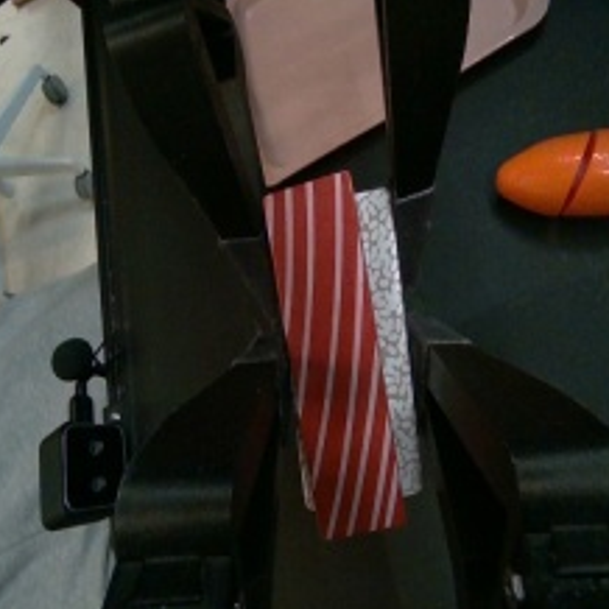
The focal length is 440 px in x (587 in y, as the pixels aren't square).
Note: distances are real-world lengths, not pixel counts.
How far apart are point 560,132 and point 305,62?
170 mm

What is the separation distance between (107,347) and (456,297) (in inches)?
9.68

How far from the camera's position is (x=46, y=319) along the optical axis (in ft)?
1.840

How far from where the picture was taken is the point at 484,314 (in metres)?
0.234

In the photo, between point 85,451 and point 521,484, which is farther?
point 85,451

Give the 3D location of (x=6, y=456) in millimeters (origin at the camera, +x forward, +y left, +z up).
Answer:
(504, 330, -126)

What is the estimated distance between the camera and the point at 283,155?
29.9 cm

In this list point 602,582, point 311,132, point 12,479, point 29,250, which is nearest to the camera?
point 602,582

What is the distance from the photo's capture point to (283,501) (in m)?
0.258

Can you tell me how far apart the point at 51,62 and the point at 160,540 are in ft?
5.333

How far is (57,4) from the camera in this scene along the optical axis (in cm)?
144.2

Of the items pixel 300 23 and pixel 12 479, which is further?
pixel 12 479

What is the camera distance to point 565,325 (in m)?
0.218

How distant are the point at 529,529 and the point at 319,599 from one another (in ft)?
0.635

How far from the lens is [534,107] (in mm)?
248

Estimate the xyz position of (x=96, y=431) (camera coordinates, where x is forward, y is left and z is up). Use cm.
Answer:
(28.7, 13.2, -6.0)

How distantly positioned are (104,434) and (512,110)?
0.973 ft

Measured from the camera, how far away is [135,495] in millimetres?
73

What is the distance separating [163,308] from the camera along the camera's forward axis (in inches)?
12.48

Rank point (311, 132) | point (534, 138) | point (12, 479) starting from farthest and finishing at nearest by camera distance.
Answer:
point (12, 479) → point (311, 132) → point (534, 138)

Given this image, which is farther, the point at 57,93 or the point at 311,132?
the point at 57,93

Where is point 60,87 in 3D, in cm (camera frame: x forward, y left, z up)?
(130.3, 71.9, 47.9)

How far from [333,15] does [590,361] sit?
23.7 cm
